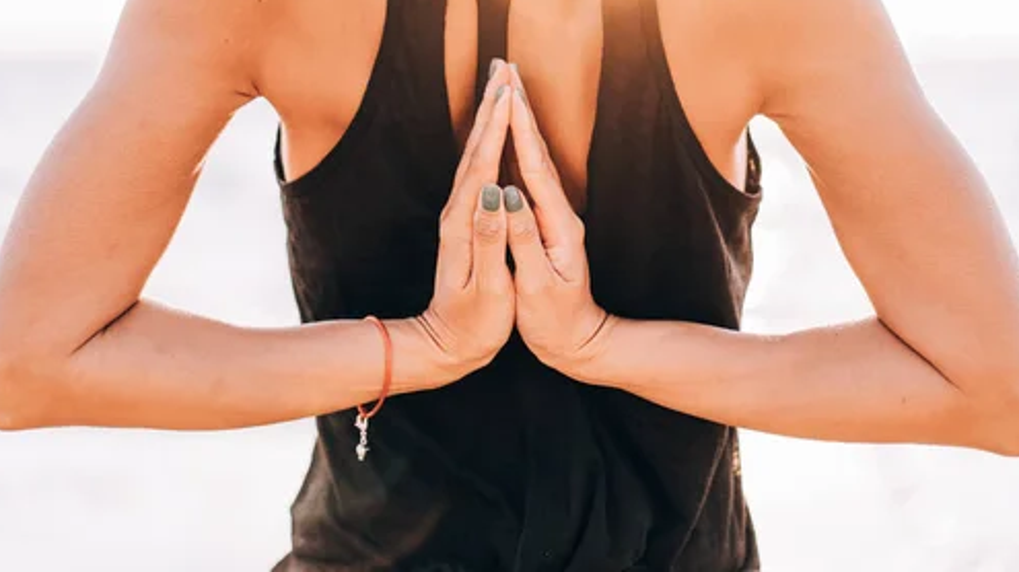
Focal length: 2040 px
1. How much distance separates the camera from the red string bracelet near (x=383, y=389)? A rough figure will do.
Close to 115 cm.
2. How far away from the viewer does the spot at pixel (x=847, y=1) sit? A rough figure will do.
Maybe 111 cm.
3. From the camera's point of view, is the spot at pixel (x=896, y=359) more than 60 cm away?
Yep
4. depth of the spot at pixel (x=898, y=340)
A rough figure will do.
Roughly 116 cm from the viewpoint.
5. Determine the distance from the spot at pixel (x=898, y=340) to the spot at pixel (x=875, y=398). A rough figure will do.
About 4 cm apart.
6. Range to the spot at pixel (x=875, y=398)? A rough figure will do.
Somewhere near 116 cm.
